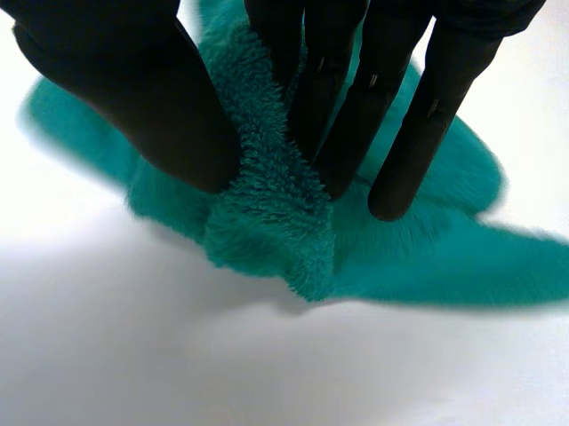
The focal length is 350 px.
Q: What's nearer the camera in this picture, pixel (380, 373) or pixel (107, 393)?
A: pixel (107, 393)
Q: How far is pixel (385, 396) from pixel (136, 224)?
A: 0.170 m
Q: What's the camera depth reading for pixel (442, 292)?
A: 0.225 m
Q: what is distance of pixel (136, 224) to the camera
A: 0.196 m
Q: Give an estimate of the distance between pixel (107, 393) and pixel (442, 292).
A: 0.201 m
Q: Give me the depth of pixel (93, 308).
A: 0.180 m
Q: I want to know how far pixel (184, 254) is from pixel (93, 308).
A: 0.053 m
